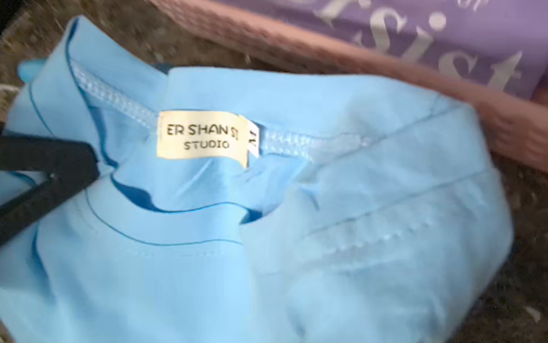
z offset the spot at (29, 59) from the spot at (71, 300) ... 28.2 cm.
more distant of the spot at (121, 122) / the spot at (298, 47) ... The spot at (298, 47).
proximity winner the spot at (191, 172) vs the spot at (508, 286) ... The spot at (191, 172).
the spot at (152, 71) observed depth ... 16.8 cm.
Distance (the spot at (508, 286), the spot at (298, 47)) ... 15.8 cm.
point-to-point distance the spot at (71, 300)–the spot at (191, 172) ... 7.1 cm.
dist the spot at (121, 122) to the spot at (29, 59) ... 36.2 cm.
